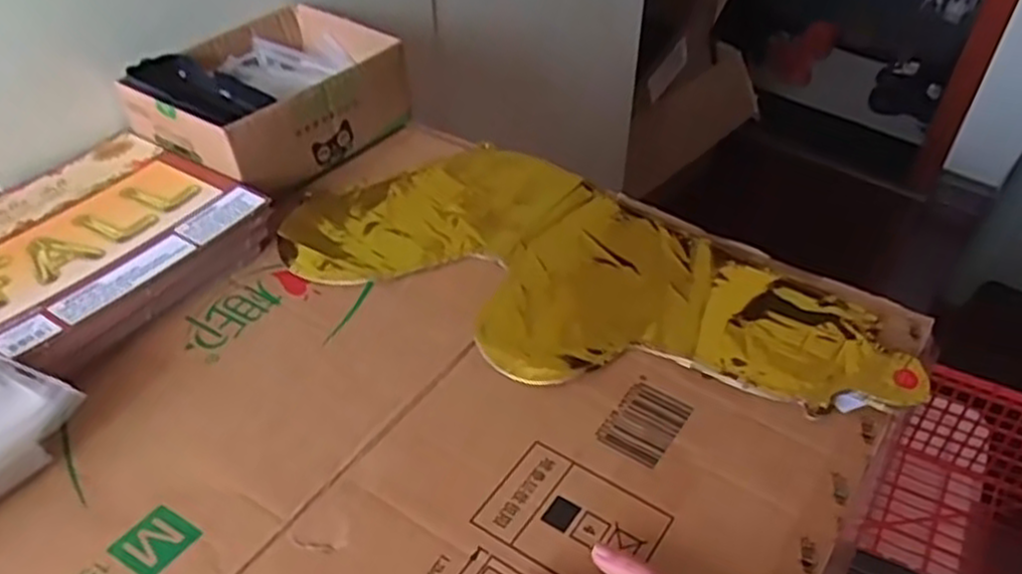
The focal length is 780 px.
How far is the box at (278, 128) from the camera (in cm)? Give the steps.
Endpoints: (157, 144), (398, 38)
Actual span ~ 20.9 cm
Span in pixels = sqrt((398 - 157)**2 + (144 - 38)**2) = 263 px
Depth = focal length * actual span / span in pixels = 780 * 20.9 / 263 = 62.0 cm
